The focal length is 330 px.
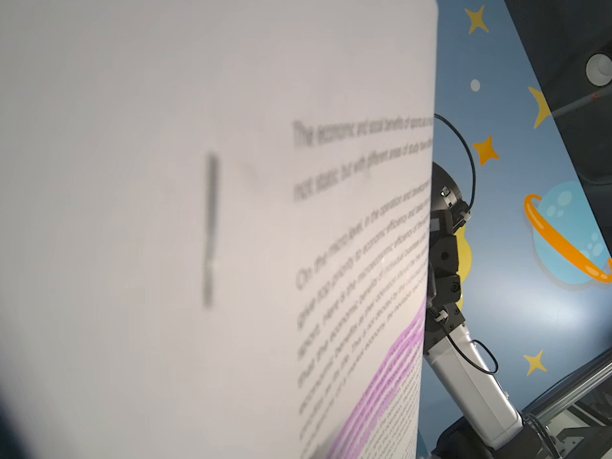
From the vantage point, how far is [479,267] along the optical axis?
68.5 centimetres

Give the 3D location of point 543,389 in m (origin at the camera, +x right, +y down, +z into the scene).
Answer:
(0.588, 0.369, 0.692)

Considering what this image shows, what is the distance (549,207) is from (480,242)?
0.583ft

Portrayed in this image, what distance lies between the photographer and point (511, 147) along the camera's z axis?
67.6 centimetres

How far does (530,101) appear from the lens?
674mm

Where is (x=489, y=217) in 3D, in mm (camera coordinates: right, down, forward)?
(406, -24, 681)

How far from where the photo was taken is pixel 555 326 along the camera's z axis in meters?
0.688

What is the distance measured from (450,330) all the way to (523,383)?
1.937ft

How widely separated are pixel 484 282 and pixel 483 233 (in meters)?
0.103

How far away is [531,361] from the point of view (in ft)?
2.265

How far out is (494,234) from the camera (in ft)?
2.238

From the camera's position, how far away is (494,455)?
0.360 metres

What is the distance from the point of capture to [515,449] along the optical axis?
0.349 meters

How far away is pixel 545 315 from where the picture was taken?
687mm

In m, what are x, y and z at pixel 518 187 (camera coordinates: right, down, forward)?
(0.469, -0.087, 0.679)
